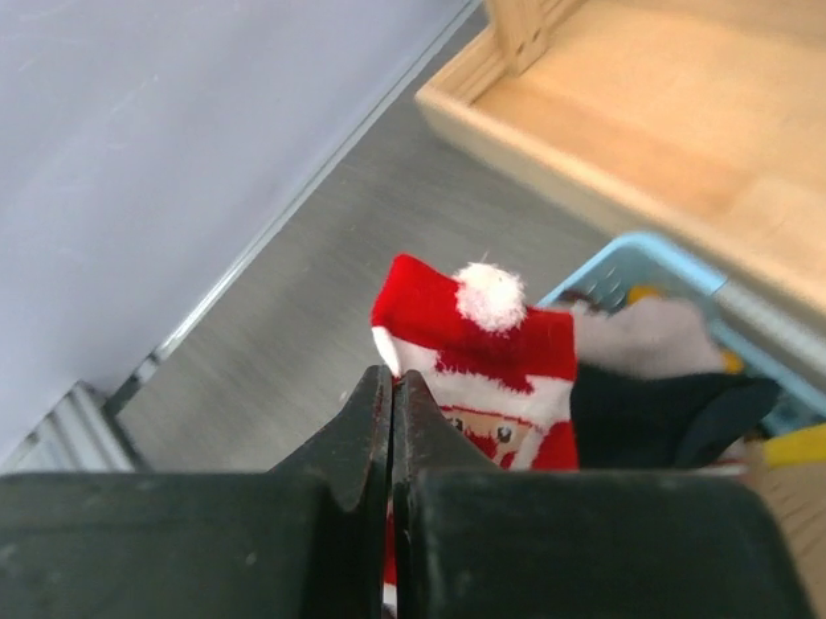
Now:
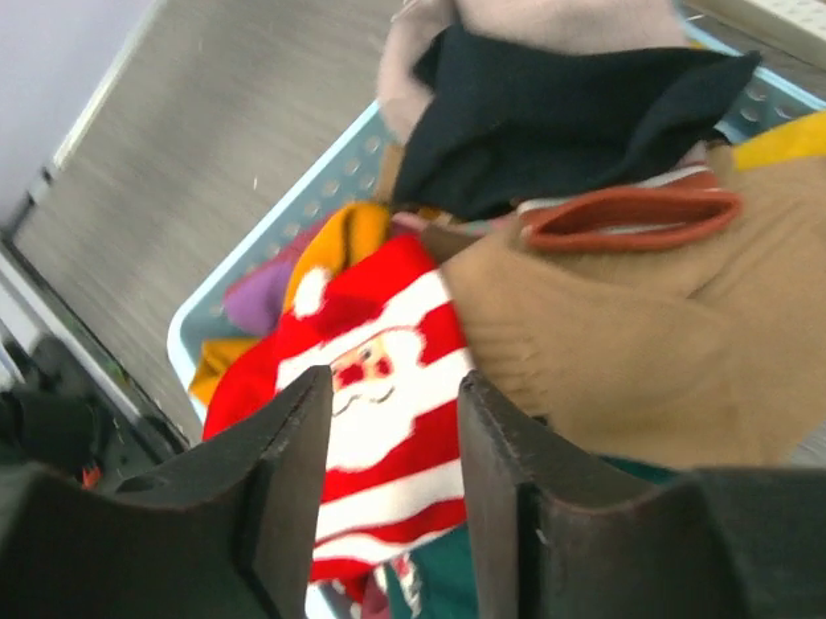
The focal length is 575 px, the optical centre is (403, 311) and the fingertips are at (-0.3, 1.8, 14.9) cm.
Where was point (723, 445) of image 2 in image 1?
out of view
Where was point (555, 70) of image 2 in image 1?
[622, 389]
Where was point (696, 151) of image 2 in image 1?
[735, 446]
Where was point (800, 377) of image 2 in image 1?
out of view
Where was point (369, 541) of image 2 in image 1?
out of view
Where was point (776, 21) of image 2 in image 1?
[796, 350]
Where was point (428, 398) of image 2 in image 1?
out of view
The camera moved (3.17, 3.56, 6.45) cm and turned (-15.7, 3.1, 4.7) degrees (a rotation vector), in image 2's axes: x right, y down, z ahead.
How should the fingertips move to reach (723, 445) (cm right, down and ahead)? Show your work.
Match in image 1: out of view, so can't triangulate
Estimated depth: about 14.8 cm
Right of the camera = (x - centre x) * depth / focal length = (723 - 403) * 14.8 / 575 = 8.2 cm
Down from the camera = (y - centre y) * depth / focal length = (445 - 311) * 14.8 / 575 = 3.4 cm
Offset = (right, down, depth) - fingertips = (8.2, 3.4, 14.8) - (-0.3, 1.8, 14.9) = (8.5, 1.6, -0.1) cm
Between the fingers? no
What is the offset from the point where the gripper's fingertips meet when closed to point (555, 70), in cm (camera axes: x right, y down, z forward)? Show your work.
Match in image 1: (622, 389)
Lens distortion: small
With the camera's turn undone = (622, 389) rotated by (15.7, -3.1, -4.7) degrees = (587, 214)
Shift in y = 214 - 70 = 144 px
Pixels from centre = 214 - 311 = -97 px
Depth = (focal length * move down - pixels from centre * move ahead) / shift = (575 * 3.56 - (-97) * 6.45) / 144 = (2047 - (-625.65)) / 144 = 2672.65 / 144 = 18.6 cm
Right of the camera = (x - centre x) * depth / focal length = (555 - 403) * 18.6 / 575 = 4.9 cm
Down from the camera = (y - centre y) * depth / focal length = (70 - 311) * 18.6 / 575 = -7.8 cm
Offset = (right, down, depth) - fingertips = (4.9, -7.8, 18.6) - (-0.3, 1.8, 14.9) = (5.2, -9.6, 3.7) cm
Between the fingers? no
